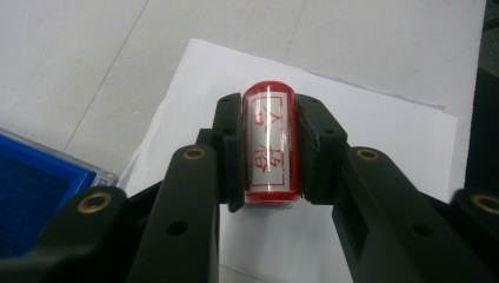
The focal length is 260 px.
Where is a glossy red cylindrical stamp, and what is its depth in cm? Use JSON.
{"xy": [268, 110], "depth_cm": 10.3}
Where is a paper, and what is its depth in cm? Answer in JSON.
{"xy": [281, 247], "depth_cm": 12.0}
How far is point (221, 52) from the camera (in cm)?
14.6
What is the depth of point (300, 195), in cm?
9.8
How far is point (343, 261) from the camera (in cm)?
11.9
